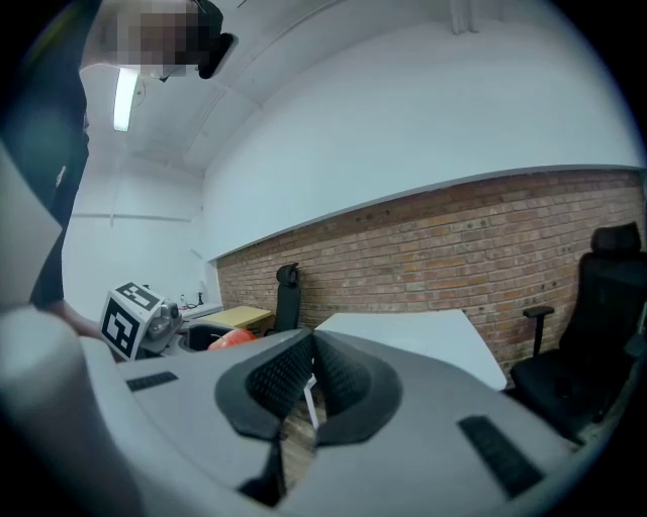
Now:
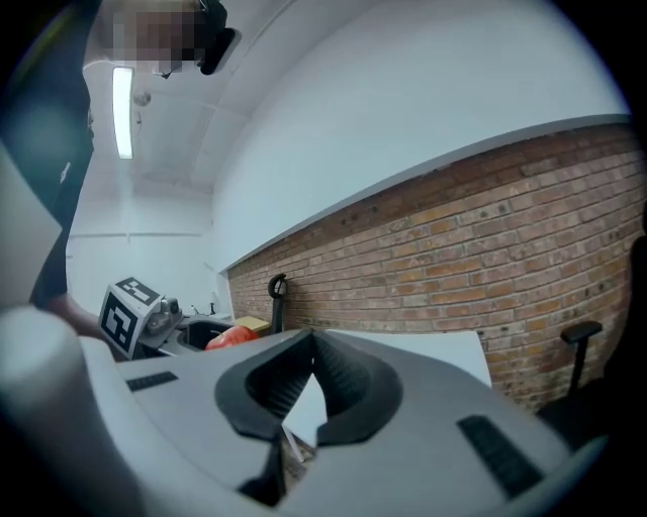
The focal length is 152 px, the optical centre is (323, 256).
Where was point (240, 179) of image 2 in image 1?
[244, 166]
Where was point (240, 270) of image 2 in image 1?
[234, 259]
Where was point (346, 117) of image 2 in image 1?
[372, 130]
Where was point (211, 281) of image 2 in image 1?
[199, 270]
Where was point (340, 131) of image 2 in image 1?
[366, 141]
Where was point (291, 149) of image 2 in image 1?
[312, 147]
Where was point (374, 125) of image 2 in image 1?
[397, 144]
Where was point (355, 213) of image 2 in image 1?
[370, 213]
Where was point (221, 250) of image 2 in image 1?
[214, 238]
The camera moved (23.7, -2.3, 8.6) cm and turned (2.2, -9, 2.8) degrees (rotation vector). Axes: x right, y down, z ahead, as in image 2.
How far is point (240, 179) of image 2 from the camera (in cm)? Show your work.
Same point in image 1: (244, 166)
Lens distortion: too large to triangulate
Depth: about 135.1 cm
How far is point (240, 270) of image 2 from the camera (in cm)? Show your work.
Same point in image 1: (234, 259)
Lens distortion: too large to triangulate
Depth: about 172.4 cm
